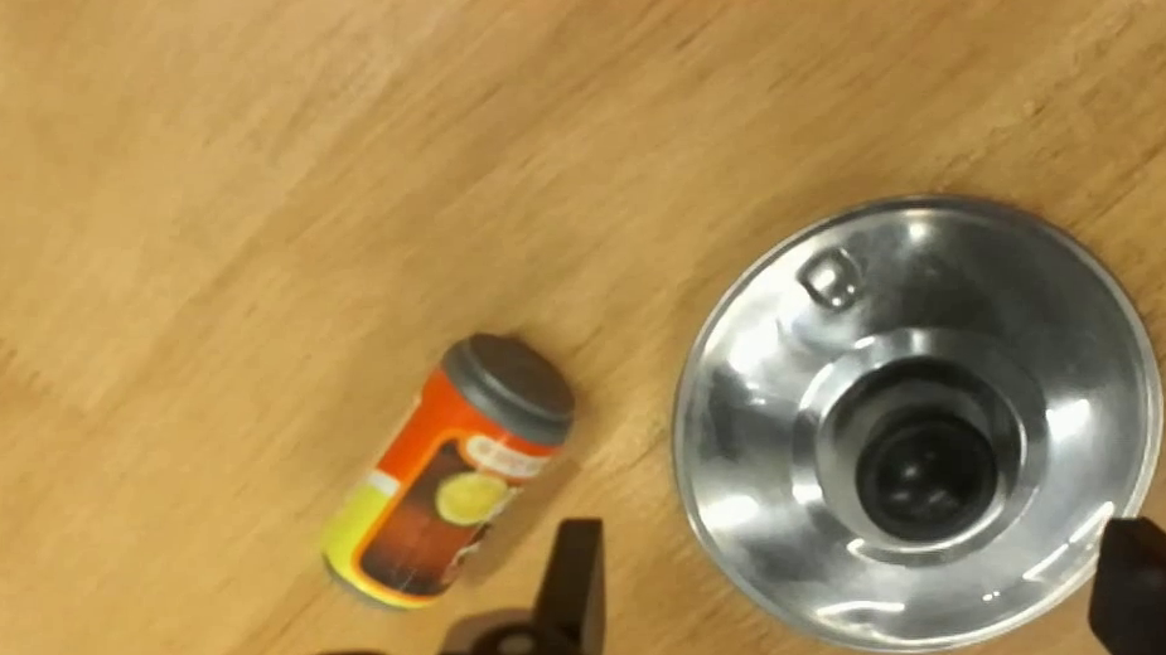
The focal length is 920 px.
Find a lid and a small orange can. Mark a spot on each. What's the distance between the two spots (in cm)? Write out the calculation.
Lid: at (506, 378), depth ≈ 17.1 cm
Small orange can: at (483, 431), depth ≈ 16.8 cm
Difference across the image ≈ 1.0 cm
Depth difference = 17.1 − 16.8 = 0.3 cm
Straight-line distance = √(difference across the image² + depth difference²) = √(1.0² + 0.3²) = 1.0 cm
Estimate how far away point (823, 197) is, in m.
0.177
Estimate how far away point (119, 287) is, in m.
0.193
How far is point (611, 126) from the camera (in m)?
0.175
